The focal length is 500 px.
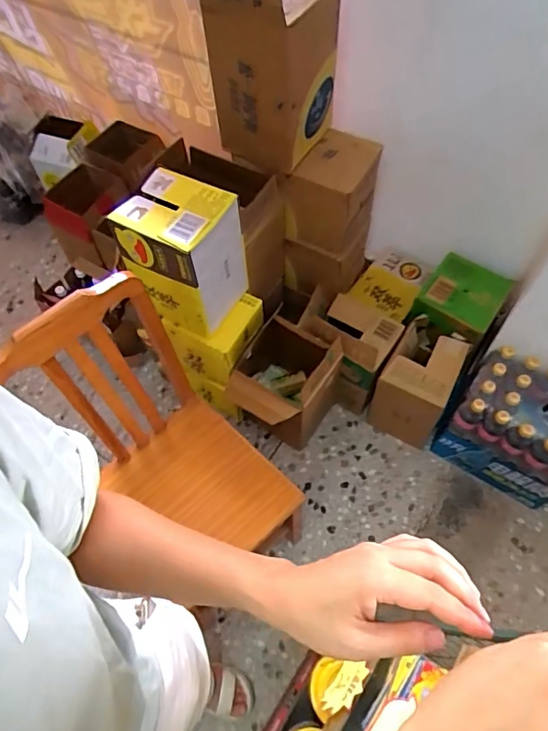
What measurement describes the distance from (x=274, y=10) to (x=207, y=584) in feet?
2.929

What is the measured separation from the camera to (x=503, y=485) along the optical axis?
1419 mm

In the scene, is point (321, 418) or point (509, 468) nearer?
point (509, 468)

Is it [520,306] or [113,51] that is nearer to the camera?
[520,306]

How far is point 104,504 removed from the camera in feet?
1.457

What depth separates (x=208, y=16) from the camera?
0.927m

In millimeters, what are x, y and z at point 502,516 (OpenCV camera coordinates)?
(644, 425, 1409)

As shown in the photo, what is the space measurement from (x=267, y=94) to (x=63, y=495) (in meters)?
0.919

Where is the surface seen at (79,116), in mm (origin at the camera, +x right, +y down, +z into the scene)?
(-685, -879, 1765)

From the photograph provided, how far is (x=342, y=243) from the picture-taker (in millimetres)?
1319

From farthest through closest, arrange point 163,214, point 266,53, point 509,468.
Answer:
point 509,468 > point 163,214 > point 266,53

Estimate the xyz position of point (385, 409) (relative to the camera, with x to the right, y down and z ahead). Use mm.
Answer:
(322, 128, 1444)

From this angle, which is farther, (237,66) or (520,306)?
(520,306)

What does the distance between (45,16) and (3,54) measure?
416mm

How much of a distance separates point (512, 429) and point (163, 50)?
1.313 metres

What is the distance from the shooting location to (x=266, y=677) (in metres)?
1.283

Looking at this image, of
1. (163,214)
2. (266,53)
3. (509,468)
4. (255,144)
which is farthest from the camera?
(509,468)

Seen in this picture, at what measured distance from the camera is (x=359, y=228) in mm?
1326

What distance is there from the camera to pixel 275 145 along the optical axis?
1126 mm

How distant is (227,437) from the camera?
44.72 inches

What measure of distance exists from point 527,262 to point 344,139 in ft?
2.432

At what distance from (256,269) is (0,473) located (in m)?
1.148

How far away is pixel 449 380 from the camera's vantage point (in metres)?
1.305
